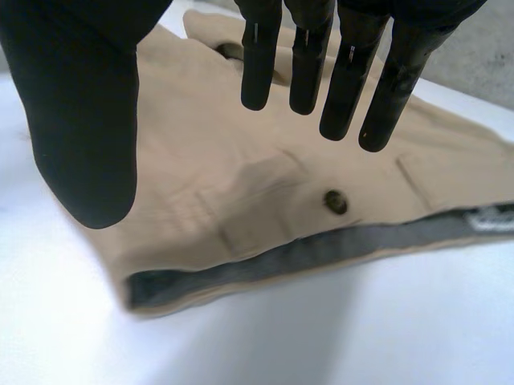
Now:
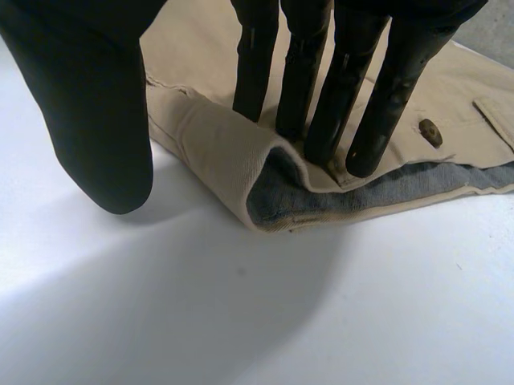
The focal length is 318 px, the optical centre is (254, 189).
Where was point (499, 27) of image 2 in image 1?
[443, 58]
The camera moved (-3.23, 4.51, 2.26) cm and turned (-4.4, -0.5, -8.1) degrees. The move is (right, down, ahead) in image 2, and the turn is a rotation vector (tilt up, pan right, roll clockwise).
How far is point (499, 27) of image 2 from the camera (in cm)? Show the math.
In image 1: (443, 58)
Lens distortion: small
Corrected for the turn = (443, 58) rotated by (4.4, 0.5, 8.1) degrees = (472, 57)
Parallax in y = 57 − 27 = 30 px
Pixels from centre = 57 − 189 = -132 px
Depth = (focal length × move down − pixels from centre × move ahead) / parallax = (318 × 4.51 − (-132) × 2.26) / 30 = (1434.18 − (-298.32)) / 30 = 1732.5 / 30 = 57.8 cm
